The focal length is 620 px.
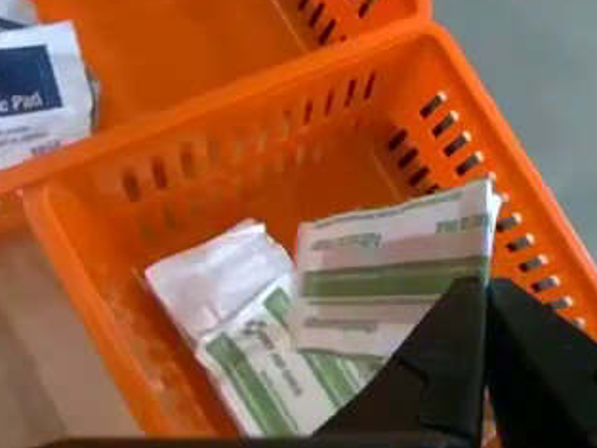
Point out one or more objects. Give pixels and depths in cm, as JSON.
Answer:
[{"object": "green-and-white strip", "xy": [395, 273], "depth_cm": 12.8}]

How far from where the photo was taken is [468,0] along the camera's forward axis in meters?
1.29

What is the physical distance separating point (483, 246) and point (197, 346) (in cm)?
9.4

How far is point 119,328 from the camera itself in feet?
0.45

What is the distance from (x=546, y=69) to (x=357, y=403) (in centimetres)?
138.2

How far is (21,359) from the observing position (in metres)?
0.19

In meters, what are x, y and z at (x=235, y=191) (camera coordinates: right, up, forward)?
(-0.018, 0.010, 0.194)

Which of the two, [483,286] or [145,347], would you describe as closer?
[483,286]

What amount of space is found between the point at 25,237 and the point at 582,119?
1306 mm

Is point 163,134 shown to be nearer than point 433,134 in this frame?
Yes

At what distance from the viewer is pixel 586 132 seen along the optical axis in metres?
1.26

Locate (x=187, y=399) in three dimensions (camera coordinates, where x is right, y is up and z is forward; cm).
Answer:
(-2.7, -4.4, 16.8)

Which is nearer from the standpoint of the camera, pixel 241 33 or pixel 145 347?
pixel 145 347

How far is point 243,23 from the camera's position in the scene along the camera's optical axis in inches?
8.60

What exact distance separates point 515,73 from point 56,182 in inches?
50.19

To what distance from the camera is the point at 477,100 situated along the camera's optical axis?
0.544ft

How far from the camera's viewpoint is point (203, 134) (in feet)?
0.51

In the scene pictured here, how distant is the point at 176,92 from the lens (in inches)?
8.23
